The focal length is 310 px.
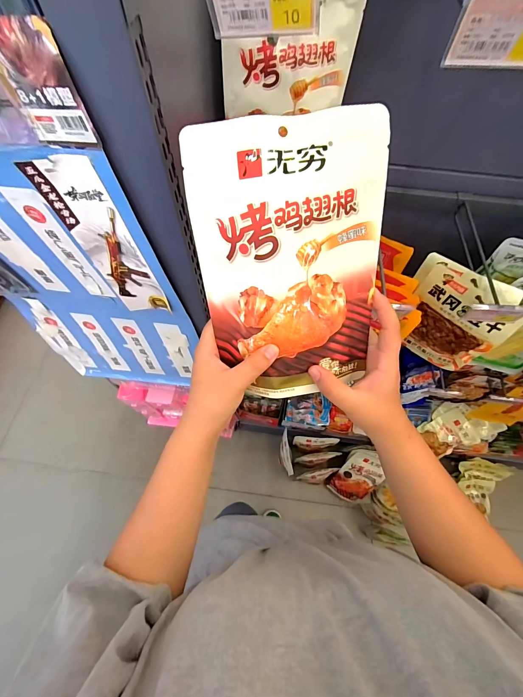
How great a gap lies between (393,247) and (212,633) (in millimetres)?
621

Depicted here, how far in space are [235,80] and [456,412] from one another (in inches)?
45.74

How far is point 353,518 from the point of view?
3.912 ft

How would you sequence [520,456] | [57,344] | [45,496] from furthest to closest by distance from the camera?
[45,496] → [520,456] → [57,344]

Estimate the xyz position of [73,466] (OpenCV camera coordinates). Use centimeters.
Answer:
(-96.8, 60.6, 160.8)

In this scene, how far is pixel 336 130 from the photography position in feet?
0.79

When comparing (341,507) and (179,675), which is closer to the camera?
(179,675)

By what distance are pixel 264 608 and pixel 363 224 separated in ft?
1.03

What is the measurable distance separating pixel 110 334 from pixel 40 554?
5.115 feet

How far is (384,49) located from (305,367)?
48.8 centimetres

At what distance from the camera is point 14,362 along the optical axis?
4.723 ft

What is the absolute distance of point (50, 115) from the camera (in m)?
0.27

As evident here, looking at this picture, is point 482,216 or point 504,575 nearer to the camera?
point 504,575

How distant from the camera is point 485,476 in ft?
3.79

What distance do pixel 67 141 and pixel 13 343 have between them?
151.8 cm

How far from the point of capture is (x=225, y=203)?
26.1 centimetres

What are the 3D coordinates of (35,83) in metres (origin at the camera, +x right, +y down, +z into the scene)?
(-0.183, -0.214, 0.253)

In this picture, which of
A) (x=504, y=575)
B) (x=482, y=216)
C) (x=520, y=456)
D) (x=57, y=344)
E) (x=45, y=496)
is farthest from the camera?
(x=45, y=496)

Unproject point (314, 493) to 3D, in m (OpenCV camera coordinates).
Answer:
(0.209, 0.573, 1.236)

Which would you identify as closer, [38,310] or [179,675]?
[179,675]

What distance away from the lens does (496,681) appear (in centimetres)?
18.2

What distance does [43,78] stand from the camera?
249mm

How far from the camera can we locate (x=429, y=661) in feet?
0.64
